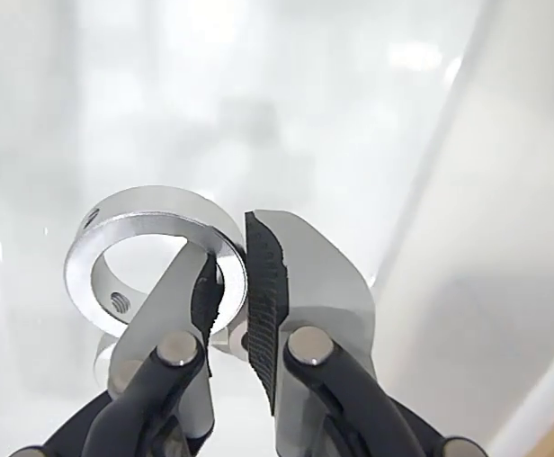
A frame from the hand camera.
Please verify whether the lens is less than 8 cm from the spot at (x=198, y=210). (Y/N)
N.
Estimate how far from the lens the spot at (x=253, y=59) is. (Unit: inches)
I'd say 5.9 in.
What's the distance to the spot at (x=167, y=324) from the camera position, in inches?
Around 3.7 in.
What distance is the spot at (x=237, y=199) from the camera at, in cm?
Depth: 17.7 cm.
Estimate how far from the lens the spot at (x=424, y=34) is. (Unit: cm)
The depth is 15.5 cm.
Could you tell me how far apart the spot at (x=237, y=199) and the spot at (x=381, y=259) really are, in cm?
Approximately 7.6 cm.
